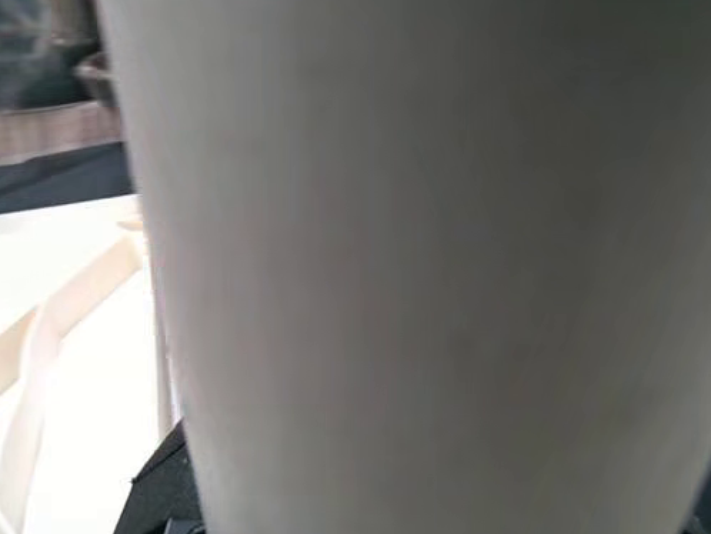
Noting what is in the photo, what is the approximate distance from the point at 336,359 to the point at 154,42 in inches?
1.09

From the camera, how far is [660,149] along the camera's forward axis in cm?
4.1

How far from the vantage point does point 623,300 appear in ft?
0.15

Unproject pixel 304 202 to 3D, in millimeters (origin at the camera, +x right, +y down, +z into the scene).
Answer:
(-4, -5, 43)

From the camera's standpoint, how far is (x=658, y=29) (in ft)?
0.13

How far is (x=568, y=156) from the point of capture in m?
0.04

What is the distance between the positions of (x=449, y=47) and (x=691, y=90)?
0.054ft

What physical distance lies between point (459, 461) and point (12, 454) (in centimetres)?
28.7

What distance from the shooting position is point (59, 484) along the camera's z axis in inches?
10.36

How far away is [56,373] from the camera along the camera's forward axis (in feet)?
1.10

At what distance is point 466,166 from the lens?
41mm

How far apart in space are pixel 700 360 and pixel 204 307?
4.2cm

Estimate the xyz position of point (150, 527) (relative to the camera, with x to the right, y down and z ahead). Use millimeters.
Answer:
(-23, 30, 65)

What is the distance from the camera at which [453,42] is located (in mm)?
38

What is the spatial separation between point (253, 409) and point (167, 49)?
0.03 metres

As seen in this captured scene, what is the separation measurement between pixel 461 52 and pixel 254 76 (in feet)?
0.05

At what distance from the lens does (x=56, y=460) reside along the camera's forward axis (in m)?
0.28

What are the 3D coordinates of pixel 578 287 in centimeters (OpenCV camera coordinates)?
(1.7, 0.2, 4.4)
